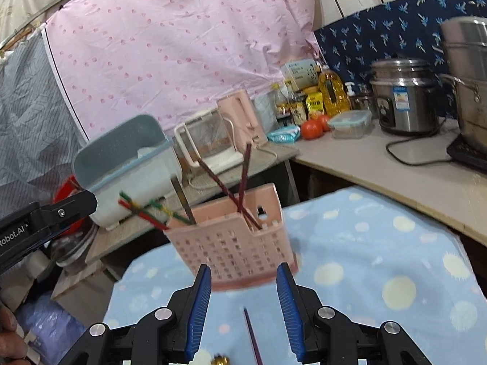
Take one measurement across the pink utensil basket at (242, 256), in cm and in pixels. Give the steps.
Actual size: about 15.9 cm
Edge pixels: (217, 199), (243, 287)
Apparent size = sqrt((243 - 217)^2 + (287 - 199)^2) = 92 px
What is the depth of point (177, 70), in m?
0.792
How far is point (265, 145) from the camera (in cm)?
86.7
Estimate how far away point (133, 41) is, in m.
0.653
